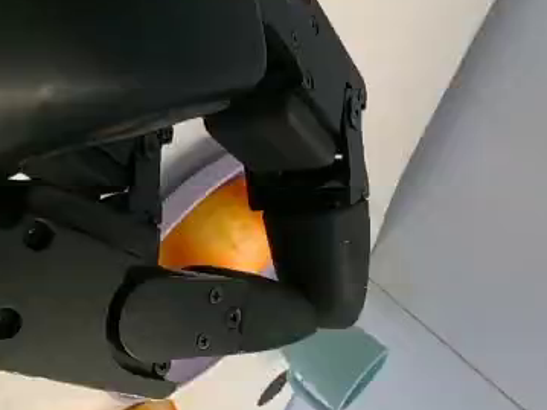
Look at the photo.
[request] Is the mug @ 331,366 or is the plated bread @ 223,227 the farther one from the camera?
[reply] The mug.
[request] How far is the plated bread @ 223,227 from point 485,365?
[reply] 384 mm.
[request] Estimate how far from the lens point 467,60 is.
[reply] 535 mm.
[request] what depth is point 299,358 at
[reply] 565 mm.
